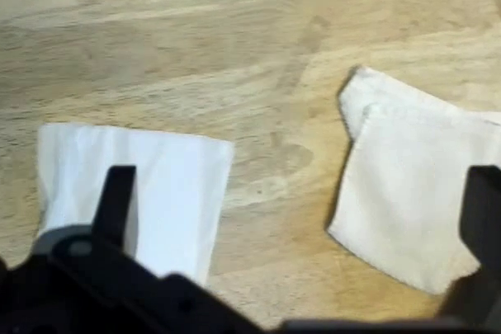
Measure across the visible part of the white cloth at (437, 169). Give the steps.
Actual size ≈ 17.3 cm
Edges: (408, 284), (454, 106)
Size in pixels = √((454 − 408)² + (284 − 106)²) = 184 px
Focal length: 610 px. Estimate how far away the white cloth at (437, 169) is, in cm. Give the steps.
Depth = focal length × actual size ÷ size in pixels = 610 × 17.3 ÷ 184 = 57.4 cm
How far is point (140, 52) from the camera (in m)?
0.501
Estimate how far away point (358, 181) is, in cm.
54.6
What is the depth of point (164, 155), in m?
0.518
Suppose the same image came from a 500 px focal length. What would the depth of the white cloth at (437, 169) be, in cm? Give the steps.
Depth = focal length × actual size ÷ size in pixels = 500 × 17.3 ÷ 184 = 47.0 cm
